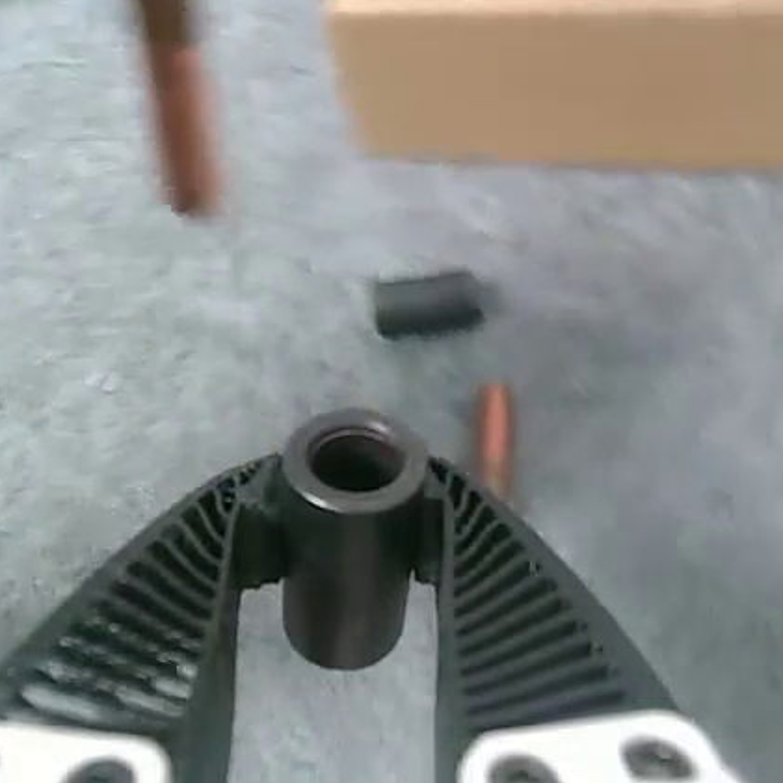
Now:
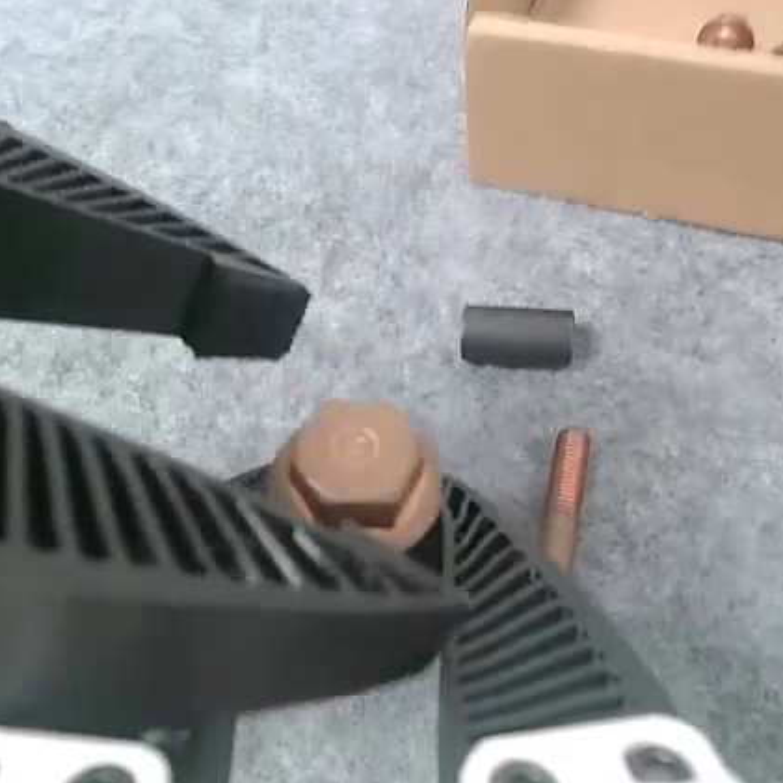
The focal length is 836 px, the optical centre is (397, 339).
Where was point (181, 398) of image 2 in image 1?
[111, 417]
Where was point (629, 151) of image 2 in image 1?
[505, 108]
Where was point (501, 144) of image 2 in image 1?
[383, 119]
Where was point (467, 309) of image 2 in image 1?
[379, 286]
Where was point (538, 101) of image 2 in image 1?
[409, 73]
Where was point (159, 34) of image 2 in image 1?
[34, 62]
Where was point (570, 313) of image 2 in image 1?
[473, 274]
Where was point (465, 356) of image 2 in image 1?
[382, 331]
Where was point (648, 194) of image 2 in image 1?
[531, 146]
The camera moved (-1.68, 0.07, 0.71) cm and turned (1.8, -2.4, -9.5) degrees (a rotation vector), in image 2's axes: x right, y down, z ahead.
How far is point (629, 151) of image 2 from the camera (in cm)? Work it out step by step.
In image 1: (505, 108)
Lens distortion: small
With the camera's turn undone = (505, 108) rotated by (-1.8, 2.4, 9.5) degrees = (574, 158)
Disparity in x = 574 - 629 = -55 px
Pixels from centre = 574 - 397 = 177 px
Depth = (focal length × move right - pixels from centre × move ahead) / disparity = (836 × (-1.68) - 177 × 0.71) / (-55) = (-1404.48 - 125.67) / (-55) = -1530.15 / (-55) = 27.8 cm
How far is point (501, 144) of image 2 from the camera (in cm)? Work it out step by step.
In image 1: (383, 119)
Lens distortion: small
With the camera's turn undone = (383, 119) rotated by (-1.8, 2.4, 9.5) degrees = (452, 150)
Disparity in x = 452 - 501 = -49 px
Pixels from centre = 452 - 397 = 55 px
Depth = (focal length × move right - pixels from centre × move ahead) / disparity = (836 × (-1.68) - 55 × 0.71) / (-49) = (-1404.48 - 39.05) / (-49) = -1443.53 / (-49) = 29.5 cm
